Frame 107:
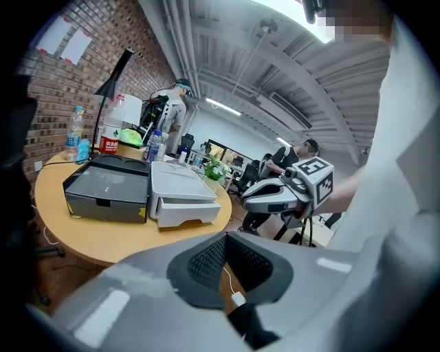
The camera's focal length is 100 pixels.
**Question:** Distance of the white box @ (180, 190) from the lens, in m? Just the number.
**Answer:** 0.281

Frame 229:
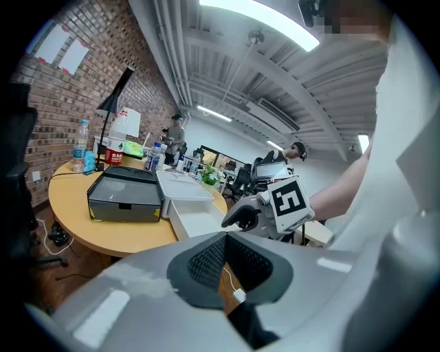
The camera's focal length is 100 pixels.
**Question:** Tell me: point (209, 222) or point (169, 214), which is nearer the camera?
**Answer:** point (169, 214)

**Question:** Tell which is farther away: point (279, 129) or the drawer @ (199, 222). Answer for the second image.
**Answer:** point (279, 129)

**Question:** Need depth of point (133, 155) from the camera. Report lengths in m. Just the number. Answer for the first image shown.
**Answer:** 0.446

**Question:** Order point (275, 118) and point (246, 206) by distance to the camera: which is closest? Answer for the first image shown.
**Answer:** point (246, 206)

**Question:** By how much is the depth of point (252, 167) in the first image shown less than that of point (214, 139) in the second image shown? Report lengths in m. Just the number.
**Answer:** 1.670

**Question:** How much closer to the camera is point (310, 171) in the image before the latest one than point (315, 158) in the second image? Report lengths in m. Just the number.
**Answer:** 2.998

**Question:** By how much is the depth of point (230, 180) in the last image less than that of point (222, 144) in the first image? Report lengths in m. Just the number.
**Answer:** 0.849

